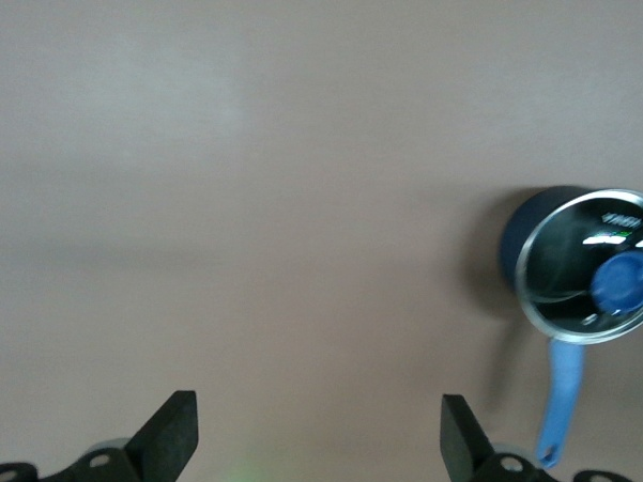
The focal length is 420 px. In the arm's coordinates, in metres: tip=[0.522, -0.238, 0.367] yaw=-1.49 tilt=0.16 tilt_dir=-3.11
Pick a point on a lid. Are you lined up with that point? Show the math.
Lid: at (614, 264)
Spot straight below the gripper: (339, 237)
Offset right in the picture: about 0.270 m
Offset up in the picture: about -0.008 m
Picture right, in the arm's axes = (cos(yaw), sin(yaw)) = (cos(-1.49), sin(-1.49)) = (0.081, -0.997)
Picture up, in the arm's axes = (-sin(yaw), cos(yaw)) = (0.997, 0.081)
Move = offset right * picture right + offset up * picture up = 0.270 * (0.081, -0.997) + (-0.008) * (0.997, 0.081) = (0.014, -0.270) m
New position = tip + move = (0.522, -0.238) + (0.014, -0.270) = (0.536, -0.508) m
Length of the move = sqrt(0.014^2 + (-0.270)^2) = 0.270 m
Lined up (within 0.02 m)? 0.270 >= 0.02, so no
